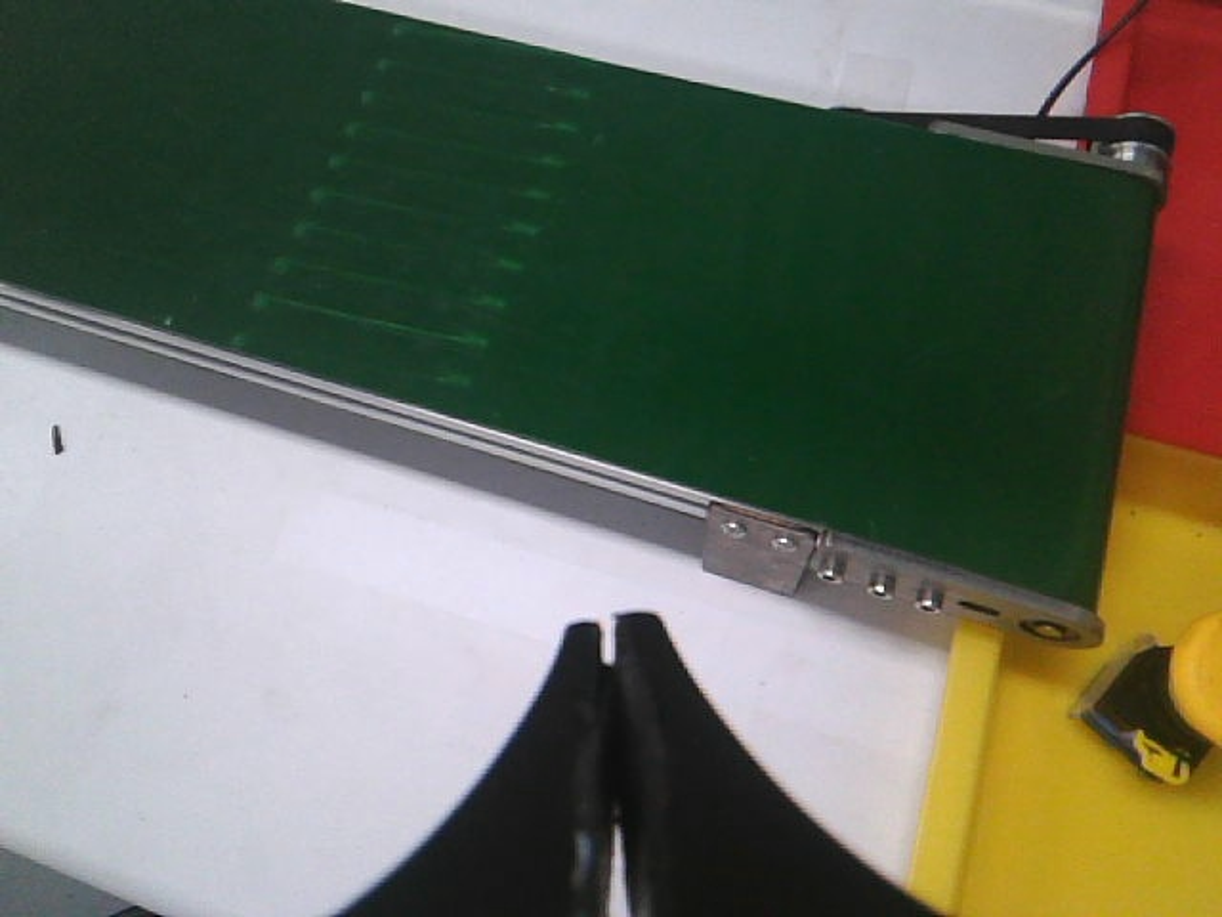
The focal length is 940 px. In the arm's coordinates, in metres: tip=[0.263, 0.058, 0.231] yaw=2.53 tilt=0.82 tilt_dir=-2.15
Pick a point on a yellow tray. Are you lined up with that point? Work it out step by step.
Yellow tray: pixel (1041, 822)
Spot straight below the gripper: (650, 804)
Offset right in the picture ≈ 0.124 m
Offset up in the picture ≈ -0.002 m
Picture right, in the arm's axes = (cos(yaw), sin(yaw)) = (cos(2.53), sin(2.53)) = (-0.819, 0.574)
Picture up, in the arm's axes = (-sin(yaw), cos(yaw)) = (-0.574, -0.819)
Move = offset right · picture right + offset up · picture up = 0.124 · (-0.819, 0.574) + (-0.002) · (-0.574, -0.819) = (-0.100, 0.073) m
New position = tip + move = (0.263, 0.058) + (-0.100, 0.073) = (0.163, 0.131) m
Distance to move = √((-0.100)² + 0.073²) = 0.124 m
Lined up (within 0.02 m)? 0.124 ≥ 0.02, so no
